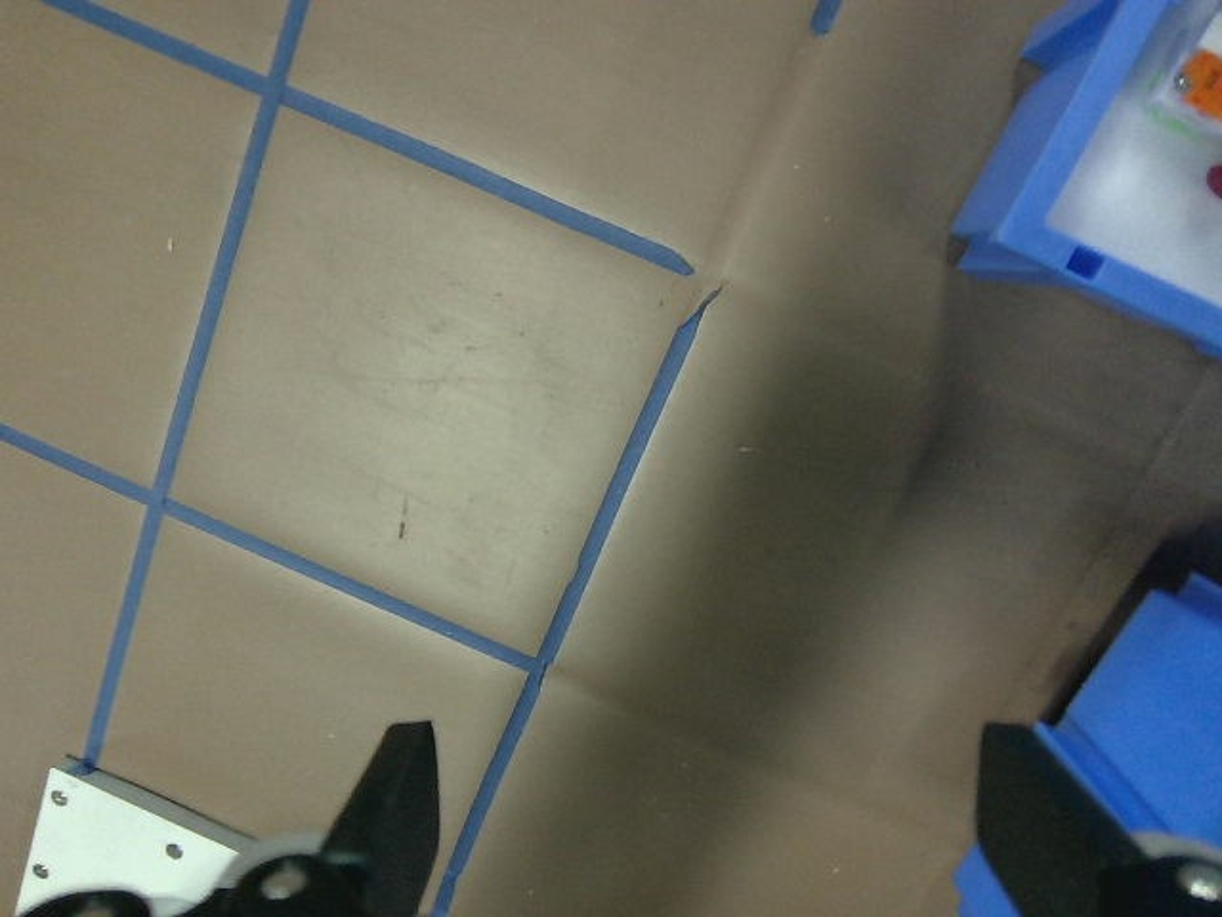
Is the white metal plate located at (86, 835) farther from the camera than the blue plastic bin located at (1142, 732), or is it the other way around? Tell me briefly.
The white metal plate is further.

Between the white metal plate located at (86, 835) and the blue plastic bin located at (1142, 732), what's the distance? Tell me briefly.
Looks like 24.0 in.

